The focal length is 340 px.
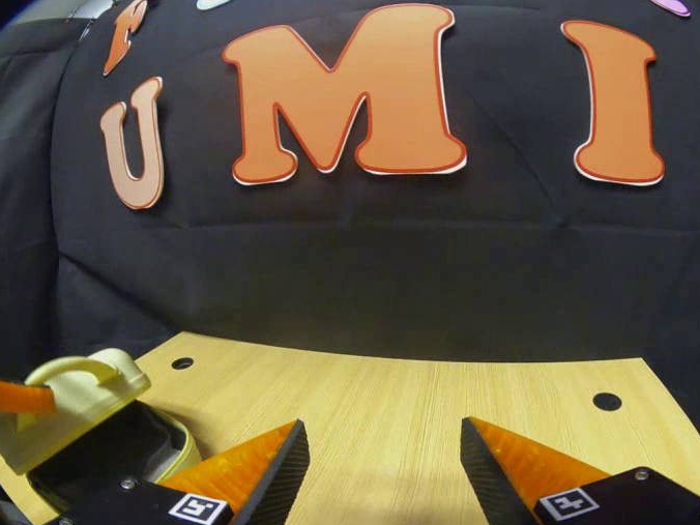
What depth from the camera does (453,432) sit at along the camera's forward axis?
42.0cm

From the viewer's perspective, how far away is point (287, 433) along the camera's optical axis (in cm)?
13.2

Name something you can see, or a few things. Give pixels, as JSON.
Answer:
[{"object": "suitcase", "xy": [68, 407]}]

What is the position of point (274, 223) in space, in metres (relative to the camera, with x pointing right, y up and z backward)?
(-0.134, 0.080, -0.581)

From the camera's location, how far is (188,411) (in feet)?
1.616

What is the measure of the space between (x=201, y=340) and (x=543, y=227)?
0.801m

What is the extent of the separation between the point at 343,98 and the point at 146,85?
495 mm

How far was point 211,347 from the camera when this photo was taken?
0.734m

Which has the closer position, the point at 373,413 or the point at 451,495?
the point at 451,495

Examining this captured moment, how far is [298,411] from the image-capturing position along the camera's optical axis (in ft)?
1.635

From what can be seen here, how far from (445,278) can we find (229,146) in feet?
1.516

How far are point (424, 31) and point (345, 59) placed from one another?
0.128 meters

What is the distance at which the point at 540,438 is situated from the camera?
36.9 centimetres

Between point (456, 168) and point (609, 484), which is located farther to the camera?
point (456, 168)

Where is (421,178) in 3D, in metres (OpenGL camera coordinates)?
(0.103, 0.140, -0.466)

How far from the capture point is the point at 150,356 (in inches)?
27.26

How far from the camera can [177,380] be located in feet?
1.947

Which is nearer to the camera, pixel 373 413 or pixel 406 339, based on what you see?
pixel 373 413
